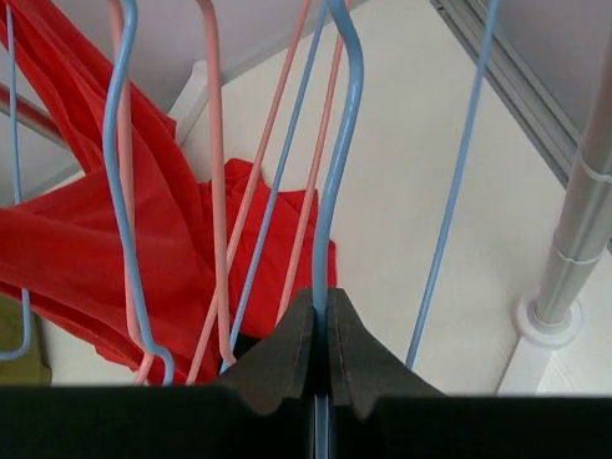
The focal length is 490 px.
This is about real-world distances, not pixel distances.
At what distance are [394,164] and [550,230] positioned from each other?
0.182m

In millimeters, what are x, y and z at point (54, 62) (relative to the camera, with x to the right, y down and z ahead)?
(-208, -138, 413)

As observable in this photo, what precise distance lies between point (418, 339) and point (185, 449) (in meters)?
0.476

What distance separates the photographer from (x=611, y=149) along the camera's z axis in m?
0.144

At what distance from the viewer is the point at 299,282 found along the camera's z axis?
537 mm

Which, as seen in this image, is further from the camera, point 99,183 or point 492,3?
point 492,3

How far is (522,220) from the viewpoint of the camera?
489mm

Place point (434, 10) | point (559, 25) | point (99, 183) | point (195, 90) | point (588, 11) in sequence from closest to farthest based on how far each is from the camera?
point (99, 183) → point (588, 11) → point (559, 25) → point (434, 10) → point (195, 90)

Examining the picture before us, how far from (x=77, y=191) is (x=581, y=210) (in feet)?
1.037

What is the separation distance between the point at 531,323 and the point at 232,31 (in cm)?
51.0

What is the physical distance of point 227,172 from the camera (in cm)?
60.8

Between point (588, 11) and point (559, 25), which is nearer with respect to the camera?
point (588, 11)

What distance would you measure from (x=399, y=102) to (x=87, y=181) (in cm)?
37.0

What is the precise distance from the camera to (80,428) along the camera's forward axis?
0.033 metres

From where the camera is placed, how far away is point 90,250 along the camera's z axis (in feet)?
1.111

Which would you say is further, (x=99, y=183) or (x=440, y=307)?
(x=440, y=307)

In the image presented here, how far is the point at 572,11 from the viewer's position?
443 millimetres

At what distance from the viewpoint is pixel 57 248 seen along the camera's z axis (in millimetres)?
312

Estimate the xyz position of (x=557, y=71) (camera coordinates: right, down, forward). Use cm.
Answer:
(27.0, -16.9, 51.3)

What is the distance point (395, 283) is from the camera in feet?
1.675

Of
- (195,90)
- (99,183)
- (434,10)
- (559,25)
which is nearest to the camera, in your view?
(99,183)

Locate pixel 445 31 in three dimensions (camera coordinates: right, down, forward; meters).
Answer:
(0.172, -0.243, 0.597)
